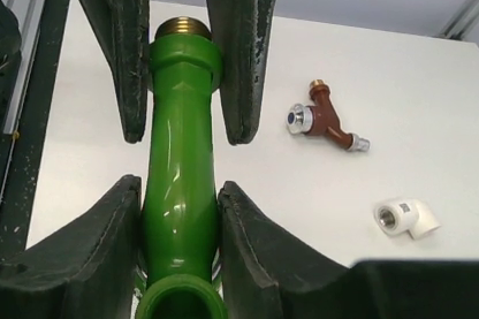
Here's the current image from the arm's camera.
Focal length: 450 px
Q: Someone faces the lens and wants the brown faucet. Starting from the stubby white fitting, which way should they reach, their left or right?
A: right
Q: Keeping the brown faucet visible while masking the stubby white fitting, from which side of the image should a card slide in: right or left?
A: right
